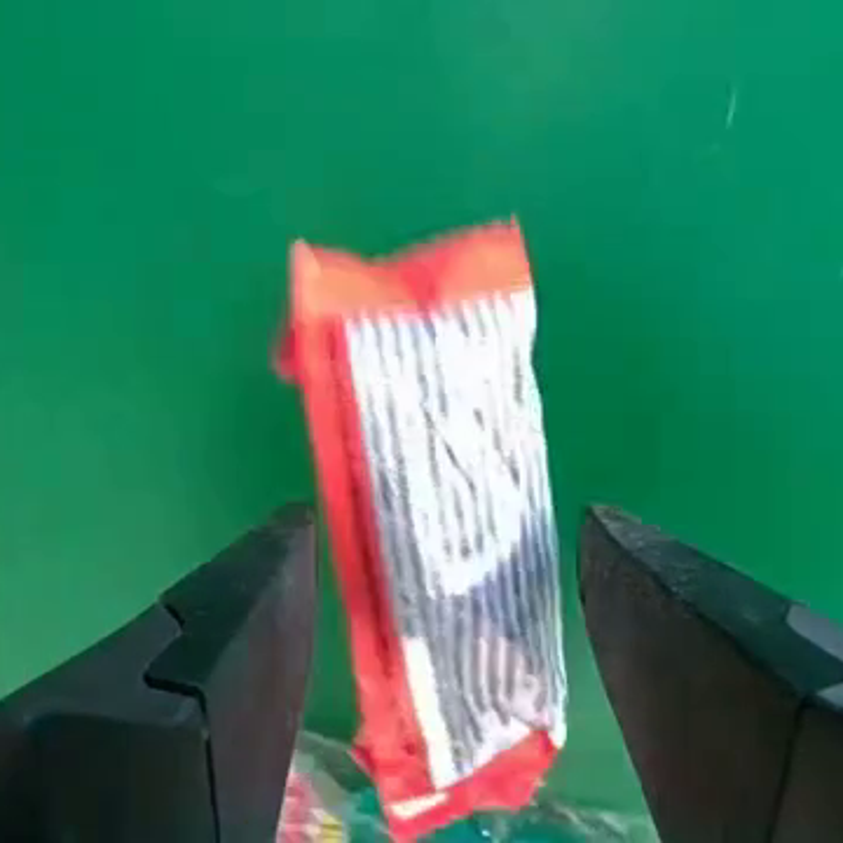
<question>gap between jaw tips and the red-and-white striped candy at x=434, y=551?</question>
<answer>I'd put it at 0.3 inches.</answer>
